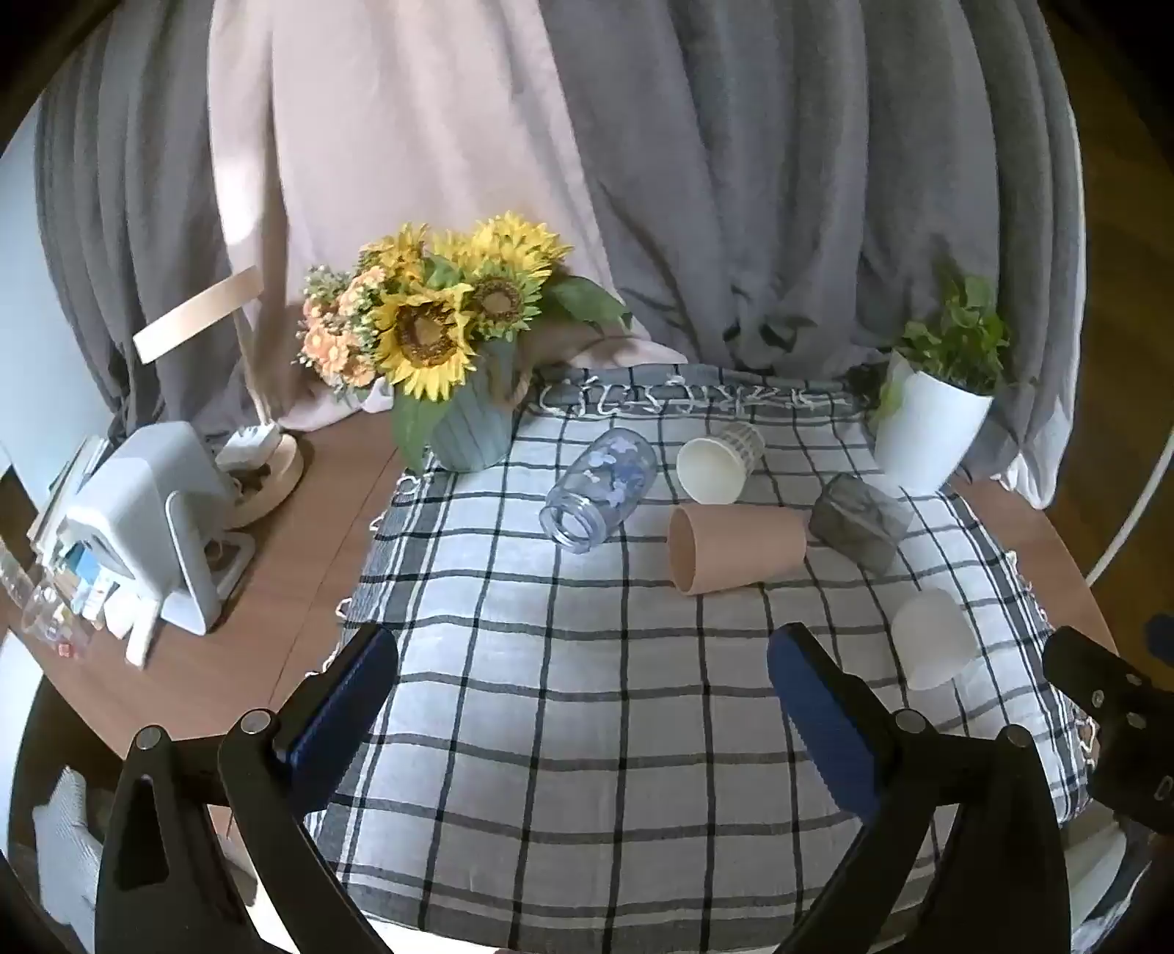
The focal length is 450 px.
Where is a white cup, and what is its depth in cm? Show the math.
Position in the image: (715, 465)
Endpoints: (687, 443), (747, 476)
Span in the image = √((747 − 687)² + (476 − 443)²) = 68 px
Physical span ≈ 6.8 cm
Depth = focal length × physical span ÷ span in the image = 450 × 6.8 ÷ 68 = 45.0 cm
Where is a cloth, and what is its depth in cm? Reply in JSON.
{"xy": [580, 766], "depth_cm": 26.7}
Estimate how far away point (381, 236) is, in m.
0.44
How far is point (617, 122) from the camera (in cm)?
37.2
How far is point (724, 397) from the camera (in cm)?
57.7
